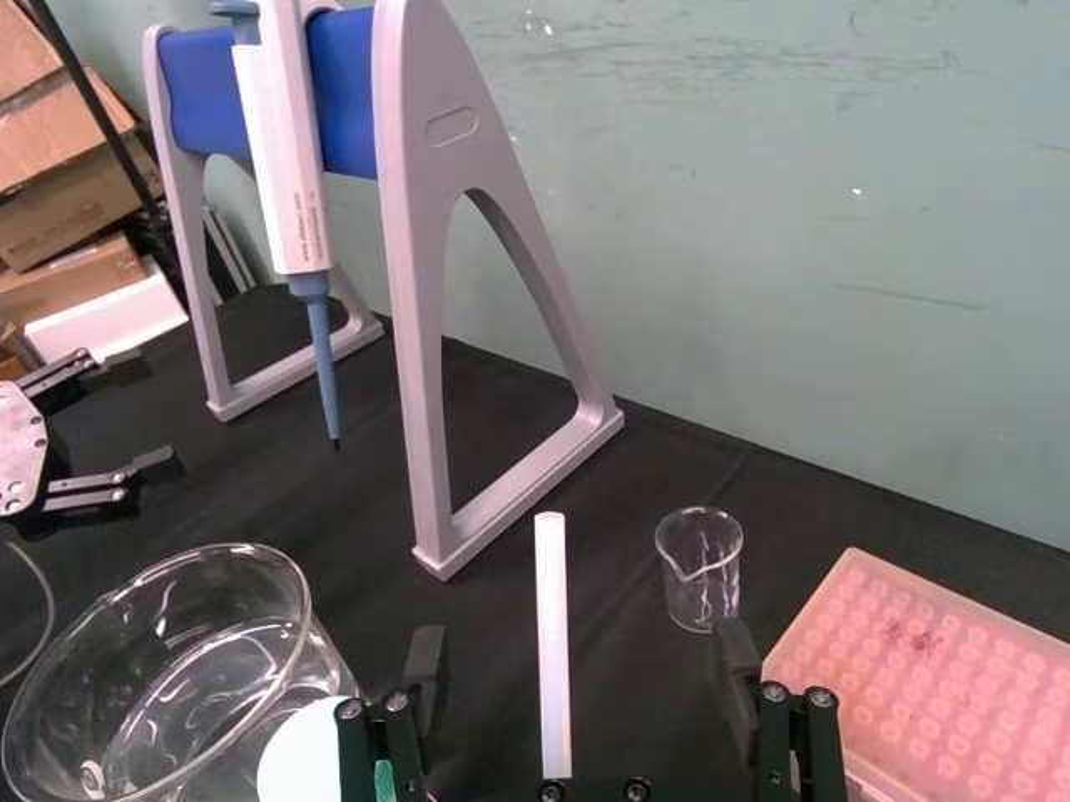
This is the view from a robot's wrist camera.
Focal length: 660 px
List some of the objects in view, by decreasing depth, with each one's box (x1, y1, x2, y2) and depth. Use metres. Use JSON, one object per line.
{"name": "cardboard box", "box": [25, 259, 187, 361], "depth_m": 1.456}
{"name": "cardboard box", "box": [0, 234, 145, 326], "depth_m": 1.443}
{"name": "cardboard box", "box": [0, 137, 164, 271], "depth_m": 1.429}
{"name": "cardboard box", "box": [0, 70, 135, 192], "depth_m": 1.351}
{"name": "pipette stand", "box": [144, 27, 385, 421], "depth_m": 0.455}
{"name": "small glass beaker", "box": [655, 506, 744, 633], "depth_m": 0.320}
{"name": "white blue pipette", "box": [211, 0, 341, 448], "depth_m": 0.284}
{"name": "pipette stand", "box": [145, 0, 624, 580], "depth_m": 0.260}
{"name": "small glass beaker", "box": [2, 545, 358, 802], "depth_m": 0.246}
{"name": "pink pipette tip box", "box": [764, 548, 1070, 802], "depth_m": 0.224}
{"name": "white round object", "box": [256, 697, 348, 802], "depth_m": 0.168}

